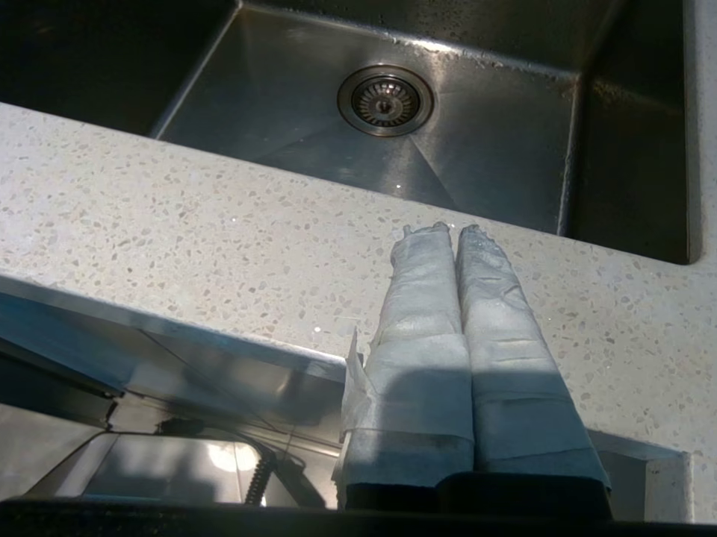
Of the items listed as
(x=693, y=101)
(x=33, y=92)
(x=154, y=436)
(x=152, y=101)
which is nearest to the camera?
(x=693, y=101)

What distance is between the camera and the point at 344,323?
24.1 centimetres

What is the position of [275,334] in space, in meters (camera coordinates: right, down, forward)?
(-0.039, 0.032, 0.239)

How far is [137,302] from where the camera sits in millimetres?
250

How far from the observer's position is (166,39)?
0.581 meters

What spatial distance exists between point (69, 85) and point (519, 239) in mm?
440

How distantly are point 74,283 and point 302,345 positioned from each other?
0.397 ft

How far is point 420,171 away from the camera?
572 millimetres

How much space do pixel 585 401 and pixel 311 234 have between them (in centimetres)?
16.3

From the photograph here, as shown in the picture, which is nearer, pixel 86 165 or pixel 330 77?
pixel 86 165

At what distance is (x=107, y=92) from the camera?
0.515 metres

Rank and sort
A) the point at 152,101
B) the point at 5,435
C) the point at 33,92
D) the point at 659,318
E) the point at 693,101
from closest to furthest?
the point at 659,318 < the point at 693,101 < the point at 33,92 < the point at 152,101 < the point at 5,435

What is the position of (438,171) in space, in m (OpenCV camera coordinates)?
(0.097, -0.116, 0.571)

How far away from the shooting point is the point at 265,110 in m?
0.617

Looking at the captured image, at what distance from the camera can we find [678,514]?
202 mm

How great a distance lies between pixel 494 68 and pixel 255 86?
32.1cm

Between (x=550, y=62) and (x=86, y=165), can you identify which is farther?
(x=550, y=62)

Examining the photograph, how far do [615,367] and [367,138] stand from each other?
0.439 m

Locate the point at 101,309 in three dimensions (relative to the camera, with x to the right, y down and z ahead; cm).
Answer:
(-13.1, 2.1, 26.0)

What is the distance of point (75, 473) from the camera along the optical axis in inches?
31.28

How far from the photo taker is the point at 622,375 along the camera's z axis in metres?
0.224

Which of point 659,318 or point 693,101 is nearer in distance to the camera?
point 659,318

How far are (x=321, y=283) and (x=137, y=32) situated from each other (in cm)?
44.3
